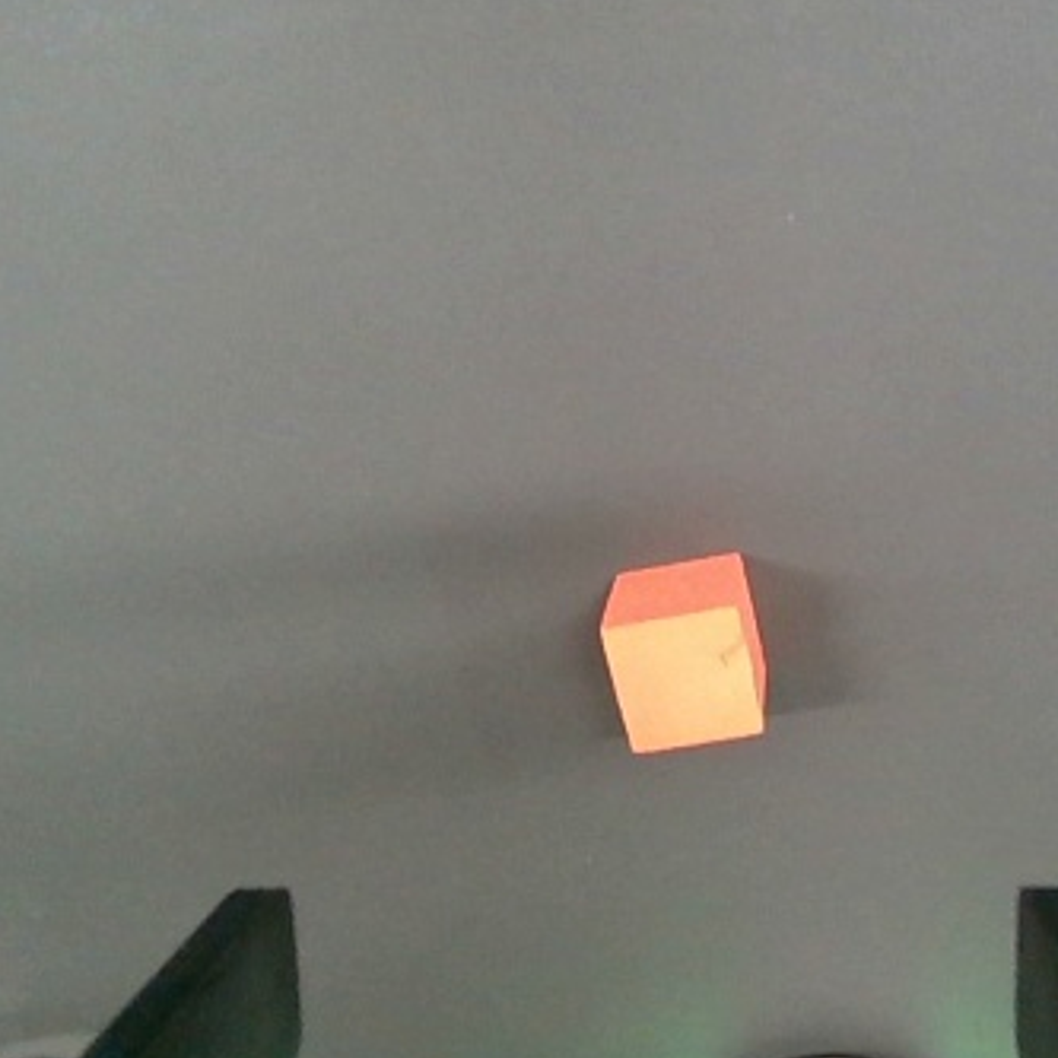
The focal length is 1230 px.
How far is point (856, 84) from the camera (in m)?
0.503
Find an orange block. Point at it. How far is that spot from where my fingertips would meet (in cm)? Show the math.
Where the fingertips would meet: at (632, 944), depth ≈ 16.4 cm
Orange block: at (681, 637), depth ≈ 52.6 cm
Ahead = object depth - fingertip depth = 52.6 - 16.4 = 36.2 cm
Right of the fingertips ≈ -0.3 cm
Down from the fingertips ≈ 0.0 cm
Distance = √(ahead² + right² + down²) = √(36.2² + (-0.3)² + 0.0²) = 36.2 cm
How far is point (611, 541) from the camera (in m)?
0.573
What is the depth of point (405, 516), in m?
0.574
